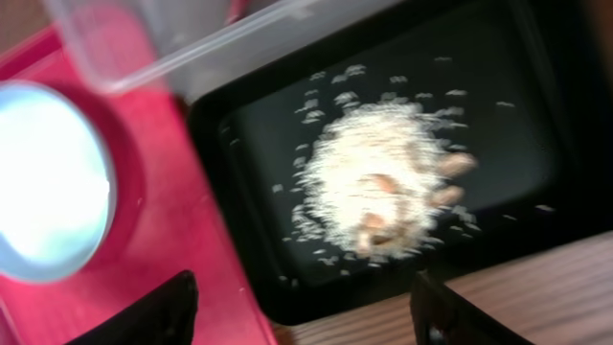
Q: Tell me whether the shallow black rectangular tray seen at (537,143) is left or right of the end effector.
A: Going by the photo, right.
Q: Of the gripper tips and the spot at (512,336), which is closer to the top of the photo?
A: The gripper tips are closer to the top edge than the spot at (512,336).
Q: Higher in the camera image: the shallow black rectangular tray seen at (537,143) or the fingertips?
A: The shallow black rectangular tray seen at (537,143) is higher in the camera image.
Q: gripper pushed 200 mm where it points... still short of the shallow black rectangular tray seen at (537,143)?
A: Nope
